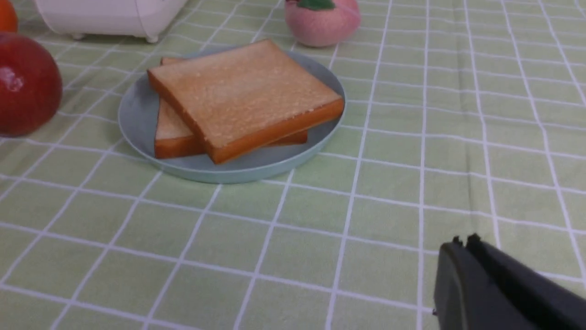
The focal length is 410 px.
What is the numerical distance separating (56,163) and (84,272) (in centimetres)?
11.4

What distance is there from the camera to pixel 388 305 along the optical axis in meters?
0.235

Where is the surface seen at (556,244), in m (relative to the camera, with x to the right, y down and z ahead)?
(0.161, 0.045, 0.263)

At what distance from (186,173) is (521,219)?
233 mm

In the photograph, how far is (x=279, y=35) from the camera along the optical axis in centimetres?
48.2

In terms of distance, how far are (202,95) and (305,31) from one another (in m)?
0.159

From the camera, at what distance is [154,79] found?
33.8cm

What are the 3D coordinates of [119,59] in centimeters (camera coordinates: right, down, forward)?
(-19.3, -11.9, 44.2)

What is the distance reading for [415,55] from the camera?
0.445 m

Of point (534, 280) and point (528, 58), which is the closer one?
point (534, 280)

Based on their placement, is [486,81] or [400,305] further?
[486,81]

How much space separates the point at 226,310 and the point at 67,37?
410mm

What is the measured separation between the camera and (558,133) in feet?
1.129

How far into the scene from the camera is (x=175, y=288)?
243mm

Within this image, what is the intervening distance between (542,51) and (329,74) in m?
0.247

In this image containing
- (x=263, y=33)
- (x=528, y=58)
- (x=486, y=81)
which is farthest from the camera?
(x=263, y=33)

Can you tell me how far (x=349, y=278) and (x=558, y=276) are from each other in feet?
0.404

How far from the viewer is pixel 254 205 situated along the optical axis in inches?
11.41

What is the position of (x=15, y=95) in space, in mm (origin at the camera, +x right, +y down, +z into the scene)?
(-214, -58, 311)

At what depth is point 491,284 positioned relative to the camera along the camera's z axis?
89 mm

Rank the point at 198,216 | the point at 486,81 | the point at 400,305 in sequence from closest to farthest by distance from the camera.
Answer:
the point at 400,305 → the point at 198,216 → the point at 486,81

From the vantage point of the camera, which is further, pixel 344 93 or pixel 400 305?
pixel 344 93

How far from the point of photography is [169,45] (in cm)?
46.6
